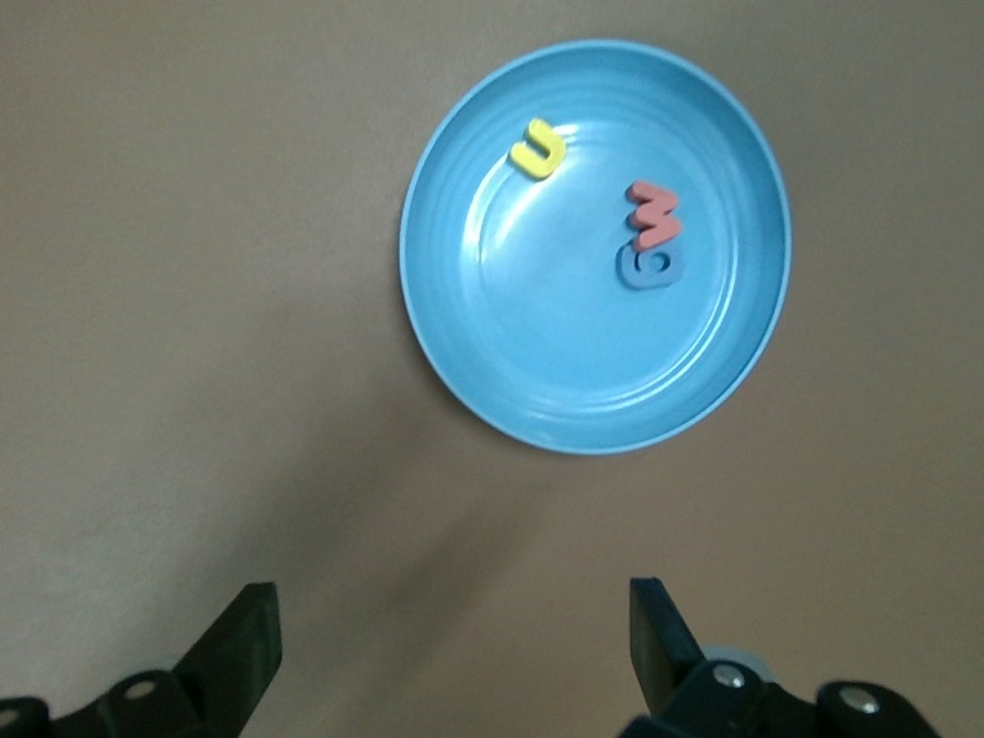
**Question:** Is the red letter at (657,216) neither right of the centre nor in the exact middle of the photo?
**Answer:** no

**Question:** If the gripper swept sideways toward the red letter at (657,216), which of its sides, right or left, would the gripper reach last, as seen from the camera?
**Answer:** right

